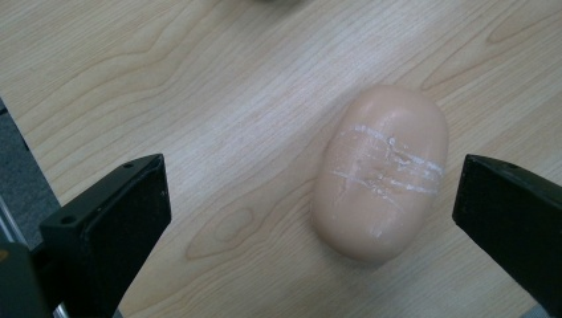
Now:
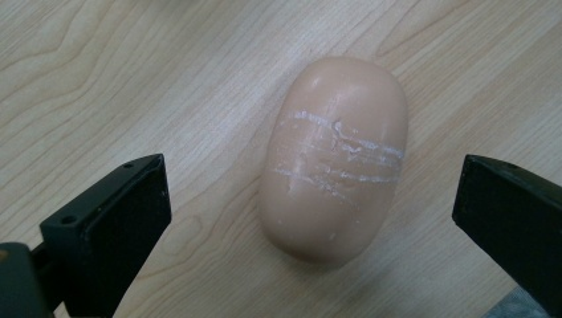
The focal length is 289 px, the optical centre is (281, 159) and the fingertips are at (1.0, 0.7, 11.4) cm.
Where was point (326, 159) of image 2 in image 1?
[379, 167]
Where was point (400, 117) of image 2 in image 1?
[443, 140]
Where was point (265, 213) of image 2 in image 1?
[320, 209]
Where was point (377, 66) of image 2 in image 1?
[423, 97]
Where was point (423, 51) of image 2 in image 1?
[461, 89]
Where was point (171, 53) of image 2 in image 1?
[245, 66]
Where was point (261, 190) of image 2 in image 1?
[317, 189]
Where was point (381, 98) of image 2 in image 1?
[428, 122]
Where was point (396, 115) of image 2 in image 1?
[440, 138]
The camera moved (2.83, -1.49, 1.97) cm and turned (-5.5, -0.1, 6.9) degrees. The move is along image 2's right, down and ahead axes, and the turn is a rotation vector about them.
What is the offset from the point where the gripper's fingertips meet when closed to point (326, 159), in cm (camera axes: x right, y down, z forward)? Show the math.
Match in image 1: (379, 167)
Lens distortion: small
With the camera's turn undone = (379, 167) rotated by (5.5, 0.1, -6.9) degrees = (379, 127)
Disparity in x = 379 - 326 = 53 px
Pixels from centre = 379 - 281 = 98 px
Depth = (focal length * move right - pixels from centre * move ahead) / disparity = (289 * 2.83 - 98 * 1.97) / 53 = (817.87 - 193.06) / 53 = 624.81 / 53 = 11.8 cm
Right of the camera = (x - centre x) * depth / focal length = (326 - 281) * 11.8 / 289 = 1.8 cm
Down from the camera = (y - centre y) * depth / focal length = (159 - 159) * 11.8 / 289 = 0.0 cm
Offset = (right, down, depth) - fingertips = (1.8, 0.0, 11.8) - (1.0, 0.7, 11.4) = (0.8, -0.7, 0.4) cm
Between the fingers? maybe
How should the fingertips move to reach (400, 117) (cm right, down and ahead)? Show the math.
Match in image 1: (443, 140)
Lens distortion: small
With the camera's turn undone = (443, 140) rotated by (5.5, 0.1, -6.9) degrees = (441, 92)
Disparity in x = 441 - 400 = 41 px
Pixels from centre = 441 - 281 = 160 px
Depth = (focal length * move right - pixels from centre * move ahead) / disparity = (289 * 2.83 - 160 * 1.97) / 41 = (817.87 - 315.2) / 41 = 502.67 / 41 = 12.3 cm
Right of the camera = (x - centre x) * depth / focal length = (400 - 281) * 12.3 / 289 = 5.1 cm
Down from the camera = (y - centre y) * depth / focal length = (117 - 159) * 12.3 / 289 = -1.8 cm
Offset = (right, down, depth) - fingertips = (5.1, -1.8, 12.3) - (1.0, 0.7, 11.4) = (4.1, -2.5, 0.9) cm
Between the fingers? no
